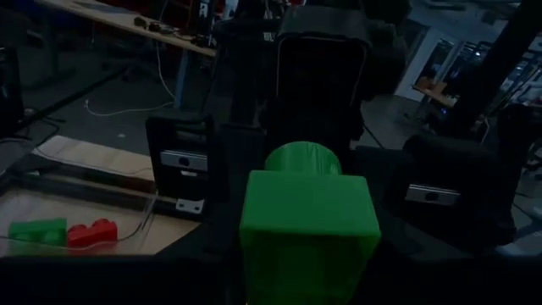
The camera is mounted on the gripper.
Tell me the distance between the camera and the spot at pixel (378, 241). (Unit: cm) ~6.9 cm
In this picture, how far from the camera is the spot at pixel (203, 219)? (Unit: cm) ~53.8 cm
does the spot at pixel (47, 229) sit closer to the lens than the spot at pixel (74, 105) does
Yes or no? yes
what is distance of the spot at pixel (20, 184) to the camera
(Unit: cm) ~47.7 cm
